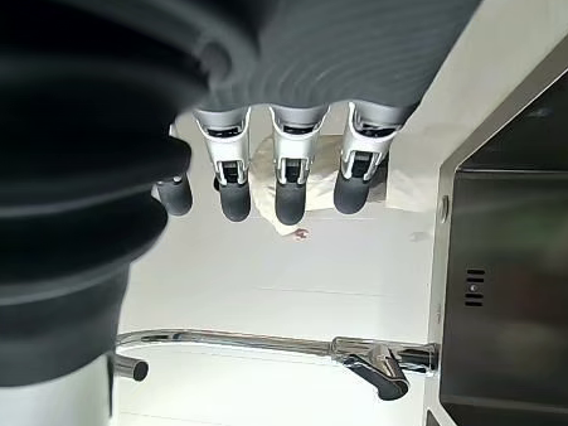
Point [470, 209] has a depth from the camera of 47.7cm.
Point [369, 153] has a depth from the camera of 15.2cm.
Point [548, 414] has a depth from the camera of 44.1cm.
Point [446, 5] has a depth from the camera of 7.6cm.
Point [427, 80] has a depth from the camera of 9.7cm.
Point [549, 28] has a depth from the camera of 27.1cm.
